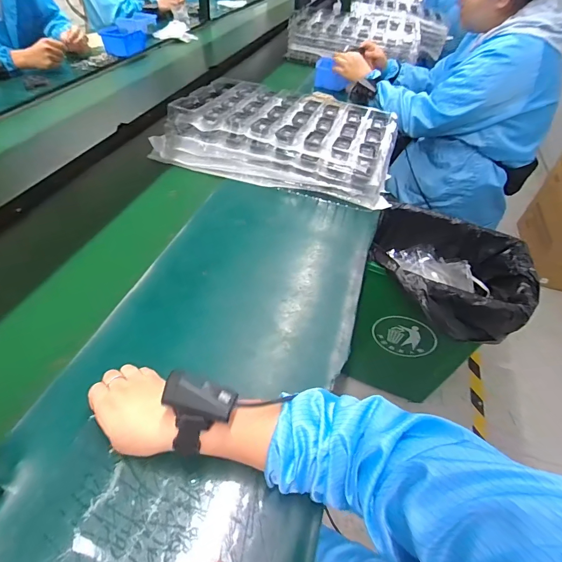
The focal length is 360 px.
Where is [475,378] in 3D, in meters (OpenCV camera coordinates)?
(0.676, 0.337, 1.246)

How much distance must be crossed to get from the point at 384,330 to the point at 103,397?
0.780m

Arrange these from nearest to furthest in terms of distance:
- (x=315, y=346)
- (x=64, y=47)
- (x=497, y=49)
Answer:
(x=315, y=346) < (x=497, y=49) < (x=64, y=47)

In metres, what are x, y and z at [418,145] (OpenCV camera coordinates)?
(0.469, -0.464, 1.229)

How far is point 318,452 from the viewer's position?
33.7cm

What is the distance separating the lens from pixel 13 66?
1.074m

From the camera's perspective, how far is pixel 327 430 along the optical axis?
351 mm

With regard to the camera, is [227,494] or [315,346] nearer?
[227,494]

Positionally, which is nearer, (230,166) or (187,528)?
(187,528)

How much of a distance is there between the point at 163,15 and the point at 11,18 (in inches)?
27.16

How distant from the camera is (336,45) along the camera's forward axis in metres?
1.372

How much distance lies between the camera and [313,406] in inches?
14.58

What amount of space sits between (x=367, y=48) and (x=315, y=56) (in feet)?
0.842

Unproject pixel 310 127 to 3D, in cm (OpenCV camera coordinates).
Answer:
(6.9, -35.9, 84.0)

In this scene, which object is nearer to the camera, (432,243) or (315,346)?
(315,346)

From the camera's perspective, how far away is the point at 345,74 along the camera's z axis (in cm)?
115.5

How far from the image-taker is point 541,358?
124.7 cm

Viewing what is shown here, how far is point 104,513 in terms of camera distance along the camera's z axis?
354mm

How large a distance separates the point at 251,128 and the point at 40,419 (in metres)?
0.663

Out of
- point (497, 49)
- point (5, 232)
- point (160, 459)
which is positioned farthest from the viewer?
point (497, 49)

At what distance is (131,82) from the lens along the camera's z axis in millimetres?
1406

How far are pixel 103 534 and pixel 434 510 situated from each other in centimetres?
30.1

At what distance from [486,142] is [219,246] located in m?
0.925
